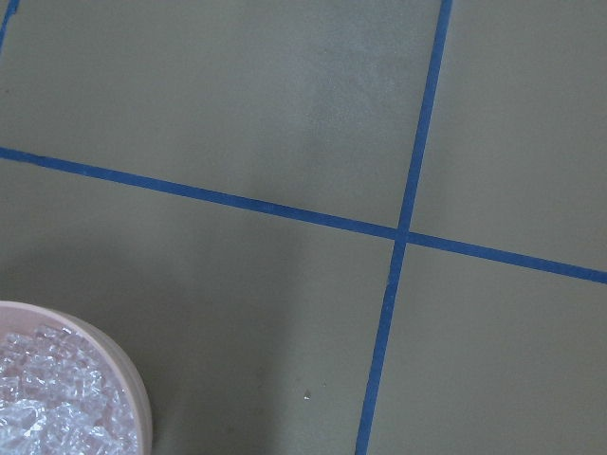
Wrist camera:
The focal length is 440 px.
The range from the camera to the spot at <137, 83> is 40.8 centimeters.
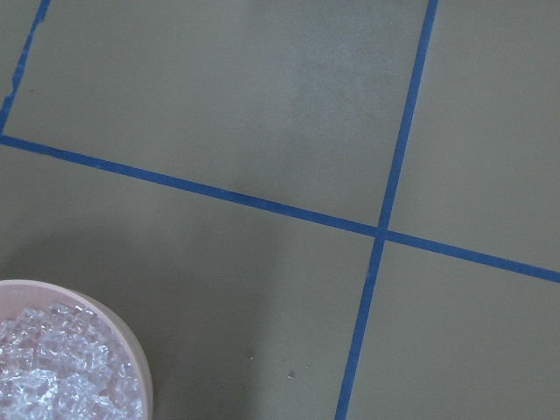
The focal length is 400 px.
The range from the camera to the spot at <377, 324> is 38.9 centimeters.
